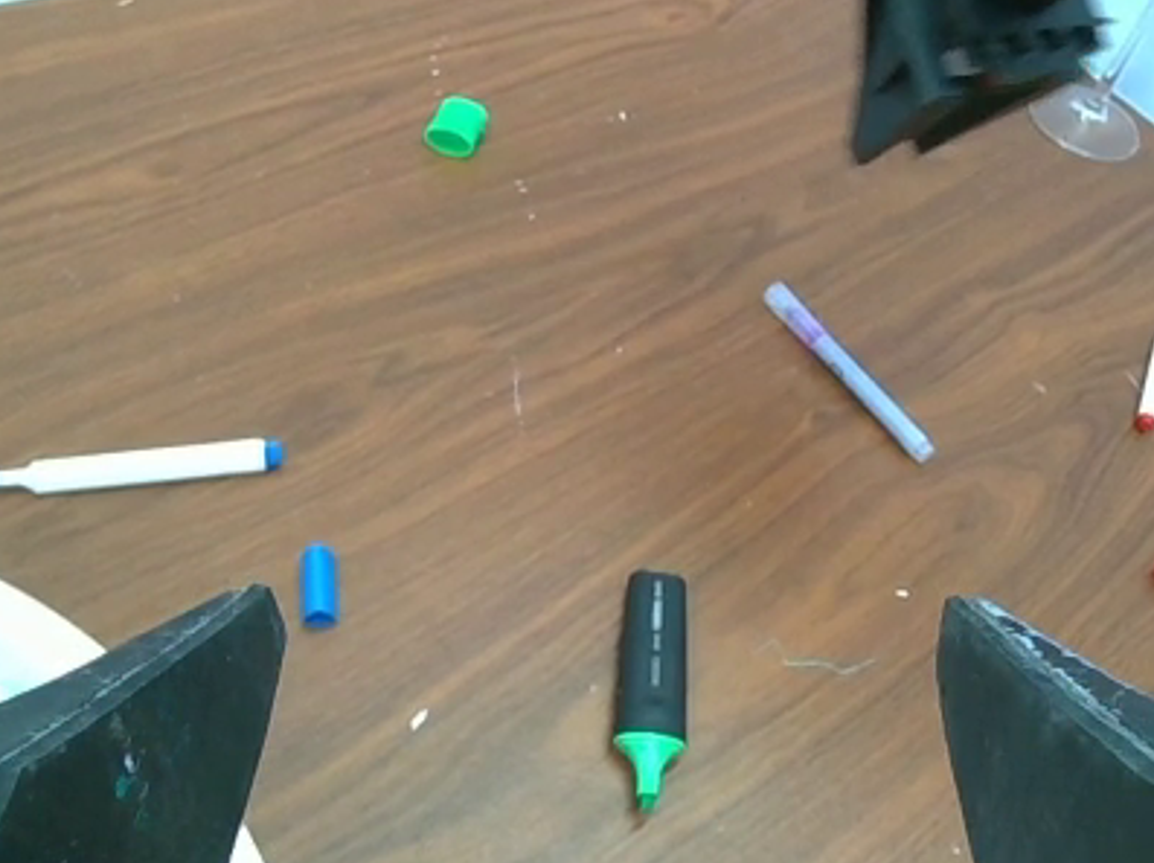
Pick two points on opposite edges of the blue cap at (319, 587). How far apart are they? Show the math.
Real size ~ 3.2 cm
Edges: (319, 544), (319, 626)
Size in pixels = 626 - 544 = 82 px
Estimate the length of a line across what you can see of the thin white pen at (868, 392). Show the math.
Real size ~ 12.0 cm
Edges: (770, 287), (929, 457)
Size in pixels = sqrt((929 - 770)**2 + (457 - 287)**2) = 233 px
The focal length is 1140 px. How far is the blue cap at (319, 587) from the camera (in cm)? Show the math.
Distance from the camera = focal length * real size / size in pixels = 1140 * 3.2 / 82 = 44.5 cm
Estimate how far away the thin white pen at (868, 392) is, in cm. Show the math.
Distance from the camera = focal length * real size / size in pixels = 1140 * 12.0 / 233 = 58.7 cm
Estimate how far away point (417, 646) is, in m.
0.43
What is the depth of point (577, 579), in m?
0.47
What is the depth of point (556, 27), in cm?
70.0
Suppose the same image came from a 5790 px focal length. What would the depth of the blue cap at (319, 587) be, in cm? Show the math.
Distance from the camera = focal length * real size / size in pixels = 5790 * 3.2 / 82 = 226.0 cm
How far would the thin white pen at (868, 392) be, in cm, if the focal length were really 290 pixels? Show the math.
Distance from the camera = focal length * real size / size in pixels = 290 * 12.0 / 233 = 14.9 cm
